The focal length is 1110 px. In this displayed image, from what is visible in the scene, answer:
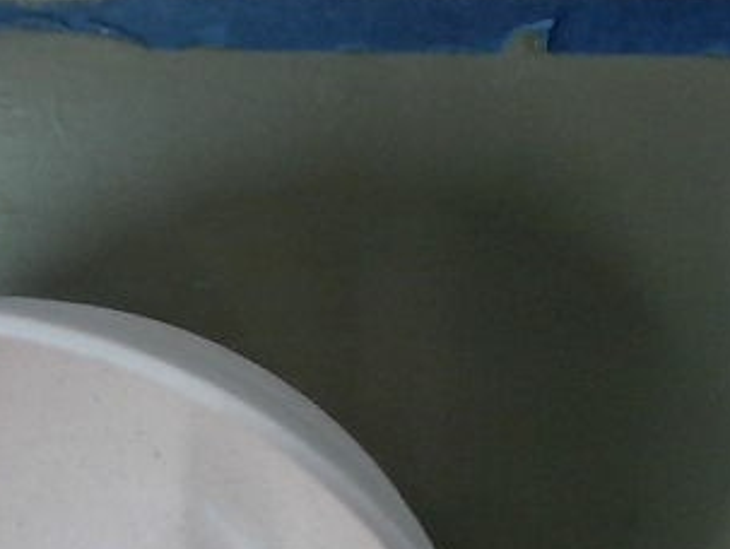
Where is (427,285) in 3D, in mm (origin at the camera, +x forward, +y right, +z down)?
(199, 11, 2)

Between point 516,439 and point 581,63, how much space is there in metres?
0.068

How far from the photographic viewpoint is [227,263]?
0.664 ft

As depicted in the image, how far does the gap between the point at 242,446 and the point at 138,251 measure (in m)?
0.040

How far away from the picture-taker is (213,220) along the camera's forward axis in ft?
0.659

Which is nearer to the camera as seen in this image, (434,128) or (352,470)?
(352,470)

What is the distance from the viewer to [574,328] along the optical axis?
198mm

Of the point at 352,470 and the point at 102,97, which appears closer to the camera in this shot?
the point at 352,470

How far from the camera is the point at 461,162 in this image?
0.635ft

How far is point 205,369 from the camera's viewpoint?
0.142 m

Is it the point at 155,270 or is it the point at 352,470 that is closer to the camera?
the point at 352,470

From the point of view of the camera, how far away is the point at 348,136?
19.5 cm

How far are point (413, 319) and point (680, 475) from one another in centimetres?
5.8

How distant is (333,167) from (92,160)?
0.138 ft

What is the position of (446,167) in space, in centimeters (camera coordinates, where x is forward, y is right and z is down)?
(19.4, 1.4, -1.8)

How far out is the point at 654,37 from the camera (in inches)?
7.32

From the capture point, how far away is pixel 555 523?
8.11 inches

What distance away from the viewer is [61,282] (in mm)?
207

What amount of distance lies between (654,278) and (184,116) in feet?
0.284

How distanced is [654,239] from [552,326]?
0.023 m

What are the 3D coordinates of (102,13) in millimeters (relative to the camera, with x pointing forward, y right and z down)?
(195, -44, -44)
